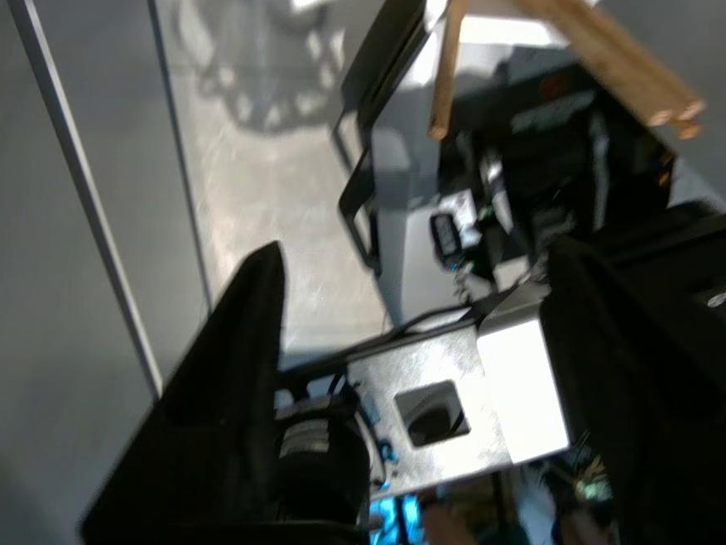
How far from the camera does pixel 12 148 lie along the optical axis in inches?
12.58

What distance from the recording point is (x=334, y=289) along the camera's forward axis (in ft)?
3.586

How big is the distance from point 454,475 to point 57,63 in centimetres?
43.8

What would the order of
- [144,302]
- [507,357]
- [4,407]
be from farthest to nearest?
[144,302], [507,357], [4,407]

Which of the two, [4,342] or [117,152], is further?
[117,152]

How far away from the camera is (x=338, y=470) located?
381 millimetres

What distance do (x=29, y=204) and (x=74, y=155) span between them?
88 millimetres

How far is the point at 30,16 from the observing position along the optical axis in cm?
35.2

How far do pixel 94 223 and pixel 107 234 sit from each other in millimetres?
27

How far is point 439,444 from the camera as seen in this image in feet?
1.445

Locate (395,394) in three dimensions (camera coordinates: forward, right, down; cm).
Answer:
(43.4, 2.6, 10.0)

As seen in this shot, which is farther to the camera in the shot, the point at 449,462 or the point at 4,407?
the point at 449,462

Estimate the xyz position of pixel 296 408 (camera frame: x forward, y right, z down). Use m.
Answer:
(0.440, -0.054, 0.112)

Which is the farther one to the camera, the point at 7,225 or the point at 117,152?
the point at 117,152

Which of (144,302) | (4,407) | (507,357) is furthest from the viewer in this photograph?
(144,302)

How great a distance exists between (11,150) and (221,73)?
0.592 meters

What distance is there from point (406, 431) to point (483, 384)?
7.5 centimetres

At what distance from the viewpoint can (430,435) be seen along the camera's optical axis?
0.439 m

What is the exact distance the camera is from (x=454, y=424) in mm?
436

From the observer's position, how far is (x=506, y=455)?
0.447m

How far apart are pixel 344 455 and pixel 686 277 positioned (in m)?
0.278

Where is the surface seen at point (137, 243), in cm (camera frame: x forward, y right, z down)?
(56.7, -23.5, -2.9)

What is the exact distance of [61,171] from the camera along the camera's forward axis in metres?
0.384
